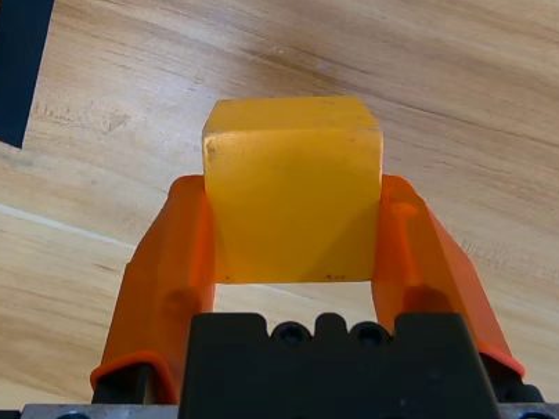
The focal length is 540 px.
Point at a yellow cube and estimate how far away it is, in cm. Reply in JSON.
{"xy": [291, 163], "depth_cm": 12.5}
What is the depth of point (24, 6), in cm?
20.5
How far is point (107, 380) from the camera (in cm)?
8.6
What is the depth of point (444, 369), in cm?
7.3
